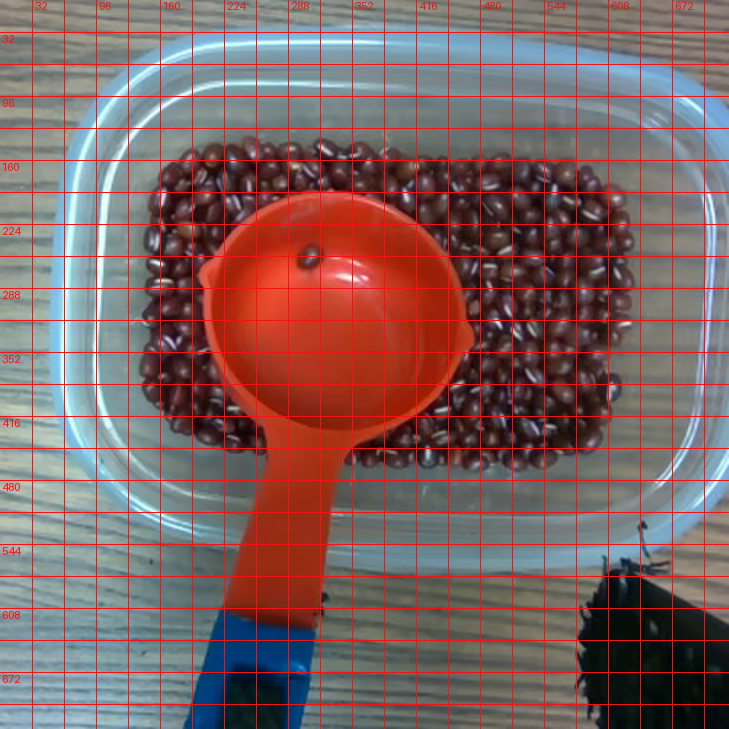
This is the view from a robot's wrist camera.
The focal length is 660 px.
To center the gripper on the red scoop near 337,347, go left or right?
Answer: right
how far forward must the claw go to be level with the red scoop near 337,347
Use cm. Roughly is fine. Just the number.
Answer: 9
